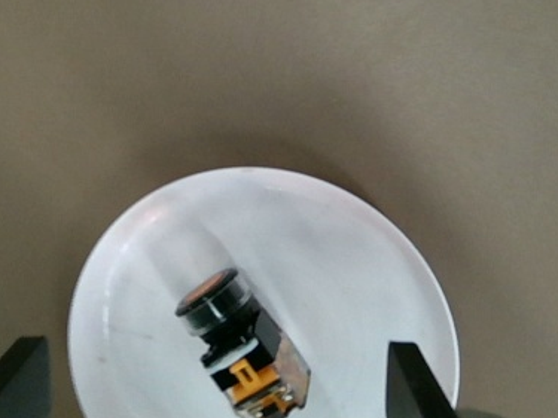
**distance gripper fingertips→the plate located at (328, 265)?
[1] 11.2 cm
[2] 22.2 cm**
1

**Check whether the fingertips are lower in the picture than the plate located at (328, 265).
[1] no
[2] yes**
2

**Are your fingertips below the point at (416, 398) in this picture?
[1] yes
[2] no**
2

